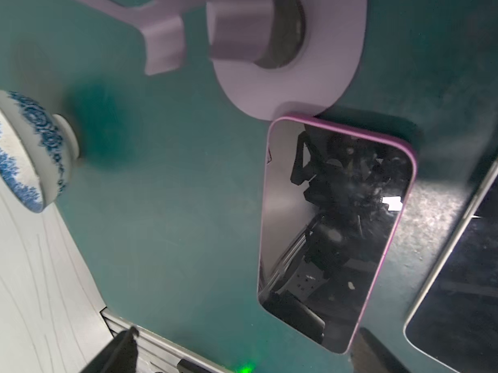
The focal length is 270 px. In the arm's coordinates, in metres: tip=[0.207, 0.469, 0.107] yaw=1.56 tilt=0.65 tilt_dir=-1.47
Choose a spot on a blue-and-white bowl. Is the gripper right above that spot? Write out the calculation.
Blue-and-white bowl: pixel (29, 139)
Where the gripper would land: (332, 219)
Error right in the image: about -0.248 m
Error up in the image: about 0.005 m
Image right, in the arm's axes = (cos(yaw), sin(yaw)) = (cos(1.56), sin(1.56)) = (0.011, 1.000)
Image up, in the arm's axes = (-sin(yaw), cos(yaw)) = (-1.000, 0.011)
Move = error right * image right + error up * image up = -0.248 * (0.011, 1.000) + 0.005 * (-1.000, 0.011) = (-0.008, -0.248) m
Target = tip + move = (0.207, 0.469) + (-0.008, -0.248) = (0.199, 0.221) m
Distance to move = sqrt((-0.008)^2 + (-0.248)^2) = 0.248 m
Lined up (within 0.02 m)? 0.248 >= 0.02, so no
